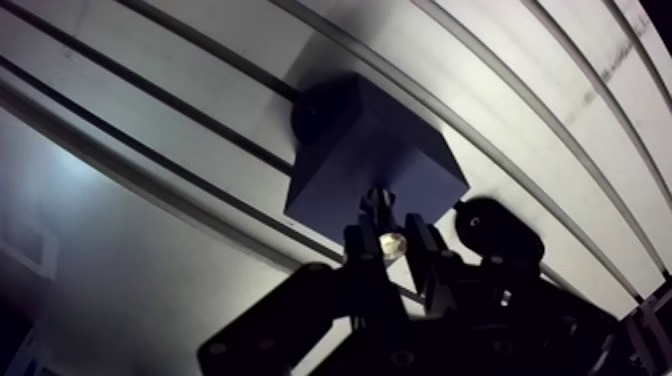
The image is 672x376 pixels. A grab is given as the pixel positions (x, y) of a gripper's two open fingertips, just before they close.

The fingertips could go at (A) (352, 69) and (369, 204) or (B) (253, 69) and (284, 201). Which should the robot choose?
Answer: A

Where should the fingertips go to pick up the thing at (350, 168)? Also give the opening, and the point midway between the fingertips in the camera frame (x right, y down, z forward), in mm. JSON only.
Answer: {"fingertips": [[334, 82], [385, 201]], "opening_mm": 82, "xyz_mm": [23, -26, 218]}

